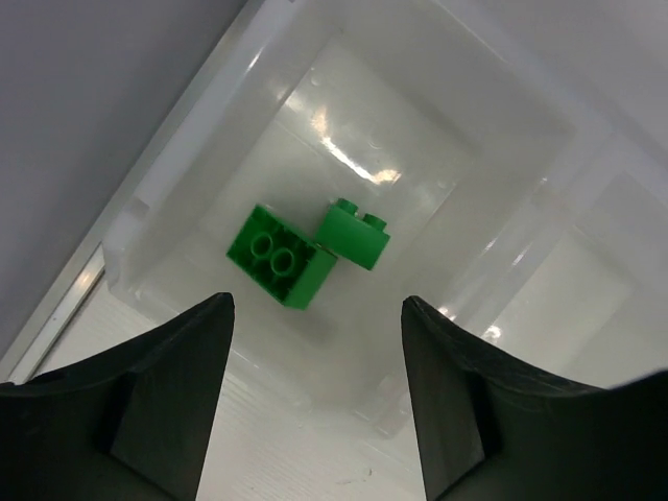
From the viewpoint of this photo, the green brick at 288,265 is 19.5 centimetres away.
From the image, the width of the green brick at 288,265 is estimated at 3.3 centimetres.
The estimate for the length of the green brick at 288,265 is 4.8 centimetres.
